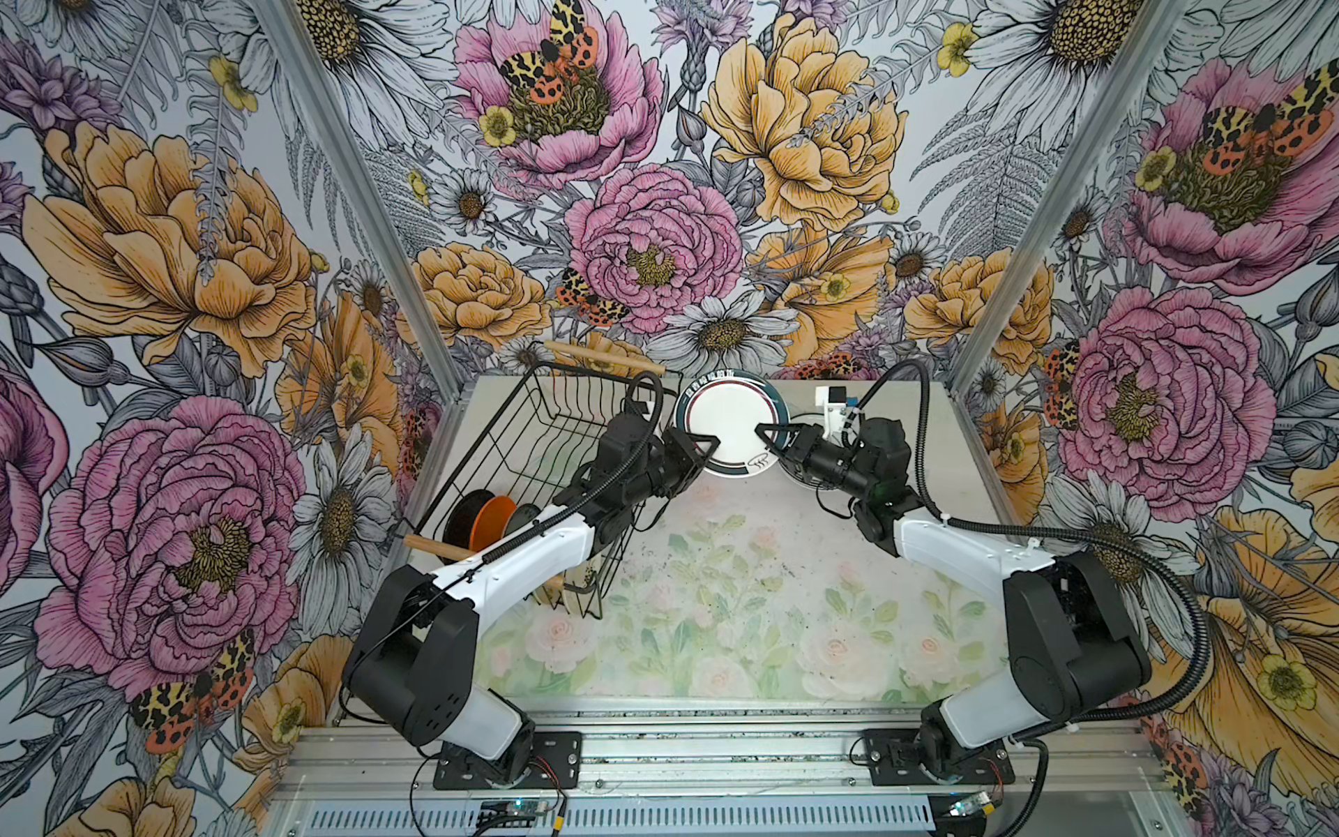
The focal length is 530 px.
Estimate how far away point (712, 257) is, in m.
1.03
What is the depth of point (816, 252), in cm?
102.8
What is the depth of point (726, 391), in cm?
84.4
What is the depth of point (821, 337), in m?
1.19
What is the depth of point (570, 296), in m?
1.09
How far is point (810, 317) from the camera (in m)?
1.14
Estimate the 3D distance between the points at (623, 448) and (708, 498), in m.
0.45
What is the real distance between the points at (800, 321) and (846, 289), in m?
0.11
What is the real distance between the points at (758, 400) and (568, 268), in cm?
48.7
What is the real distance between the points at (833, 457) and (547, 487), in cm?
56.6
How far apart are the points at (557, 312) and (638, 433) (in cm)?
58.2
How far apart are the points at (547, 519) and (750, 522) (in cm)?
52.2
